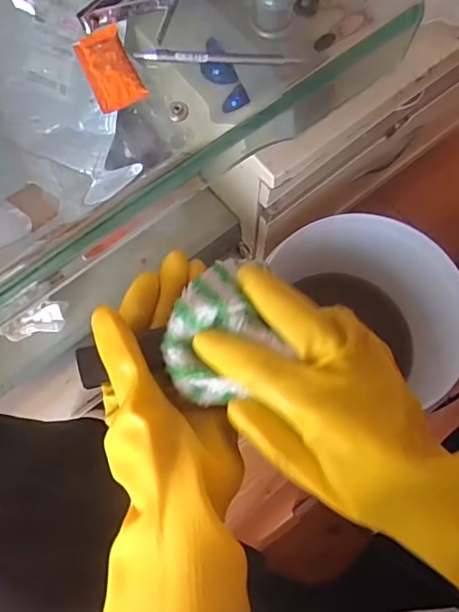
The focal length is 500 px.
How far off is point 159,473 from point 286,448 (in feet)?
0.24

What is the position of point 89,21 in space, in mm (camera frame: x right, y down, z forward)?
(-114, -231, 402)

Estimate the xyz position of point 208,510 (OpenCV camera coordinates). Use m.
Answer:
(-0.011, 0.111, 0.276)

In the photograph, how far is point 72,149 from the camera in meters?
0.65

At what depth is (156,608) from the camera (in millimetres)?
271

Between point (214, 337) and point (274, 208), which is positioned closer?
point (214, 337)

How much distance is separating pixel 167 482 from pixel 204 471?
21 mm

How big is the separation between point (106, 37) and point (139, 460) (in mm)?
330

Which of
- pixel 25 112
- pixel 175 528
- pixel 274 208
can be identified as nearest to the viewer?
pixel 175 528

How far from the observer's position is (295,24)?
1.575 ft

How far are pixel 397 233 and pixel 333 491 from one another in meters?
0.42

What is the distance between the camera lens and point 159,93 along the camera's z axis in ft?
2.03

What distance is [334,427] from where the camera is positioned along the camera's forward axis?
26.8 cm

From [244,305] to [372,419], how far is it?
0.09 m

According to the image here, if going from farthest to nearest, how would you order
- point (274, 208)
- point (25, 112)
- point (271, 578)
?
point (25, 112) > point (274, 208) > point (271, 578)

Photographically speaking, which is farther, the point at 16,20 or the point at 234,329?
the point at 16,20

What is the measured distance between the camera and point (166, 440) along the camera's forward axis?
0.28m

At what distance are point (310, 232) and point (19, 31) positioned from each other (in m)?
0.46

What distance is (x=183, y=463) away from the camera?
0.28m

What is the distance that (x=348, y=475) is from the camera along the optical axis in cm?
27.7

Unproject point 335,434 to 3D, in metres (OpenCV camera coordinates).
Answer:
(0.056, 0.068, 0.268)

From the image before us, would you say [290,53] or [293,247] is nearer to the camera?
[290,53]

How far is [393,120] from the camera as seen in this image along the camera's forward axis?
0.65 meters
